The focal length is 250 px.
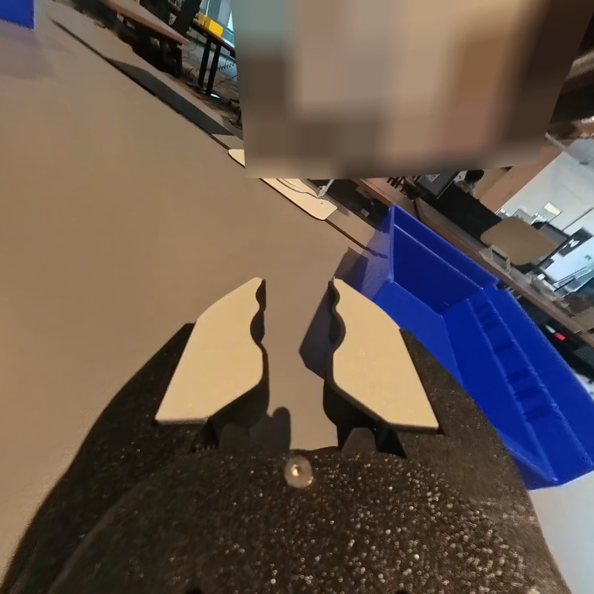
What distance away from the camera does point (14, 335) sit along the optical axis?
5.19 inches

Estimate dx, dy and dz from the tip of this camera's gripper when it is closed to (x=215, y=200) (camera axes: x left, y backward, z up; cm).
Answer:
(10.9, -18.9, 11.9)

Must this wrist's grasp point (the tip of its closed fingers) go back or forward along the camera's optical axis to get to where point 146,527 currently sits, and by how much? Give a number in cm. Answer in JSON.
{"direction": "back", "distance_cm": 10.2}

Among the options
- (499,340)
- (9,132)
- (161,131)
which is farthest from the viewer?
(161,131)

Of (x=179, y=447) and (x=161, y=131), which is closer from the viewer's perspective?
(x=179, y=447)

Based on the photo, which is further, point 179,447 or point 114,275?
point 114,275

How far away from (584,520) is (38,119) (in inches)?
28.48

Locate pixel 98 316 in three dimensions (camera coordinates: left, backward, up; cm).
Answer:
(12.7, -16.0, -1.3)

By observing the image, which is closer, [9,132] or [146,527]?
[146,527]

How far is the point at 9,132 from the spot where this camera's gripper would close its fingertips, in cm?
31.0

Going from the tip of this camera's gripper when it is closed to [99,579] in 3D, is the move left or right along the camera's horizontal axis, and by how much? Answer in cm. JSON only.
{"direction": "left", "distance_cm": 2.9}

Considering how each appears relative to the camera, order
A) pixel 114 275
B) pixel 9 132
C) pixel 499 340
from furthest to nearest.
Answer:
pixel 499 340 > pixel 9 132 > pixel 114 275

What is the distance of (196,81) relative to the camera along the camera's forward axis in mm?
4195

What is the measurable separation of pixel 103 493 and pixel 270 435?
12.8cm

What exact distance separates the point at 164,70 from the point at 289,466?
138.30 inches

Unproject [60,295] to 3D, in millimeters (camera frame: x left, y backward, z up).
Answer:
(149, -157, 1)

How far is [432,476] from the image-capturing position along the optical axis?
0.048 metres

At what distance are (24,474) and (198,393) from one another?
10.5 centimetres

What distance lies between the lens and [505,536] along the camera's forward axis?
4.4 centimetres

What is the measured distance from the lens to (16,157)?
21.3cm

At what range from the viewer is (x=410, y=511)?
0.143 feet

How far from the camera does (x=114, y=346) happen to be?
0.500 ft

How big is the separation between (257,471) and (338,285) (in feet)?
0.275

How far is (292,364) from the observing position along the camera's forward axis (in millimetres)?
212

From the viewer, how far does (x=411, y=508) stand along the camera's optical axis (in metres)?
0.044

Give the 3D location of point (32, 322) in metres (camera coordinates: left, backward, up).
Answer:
(0.149, -0.140, -0.014)

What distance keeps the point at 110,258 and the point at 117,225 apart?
4.4cm
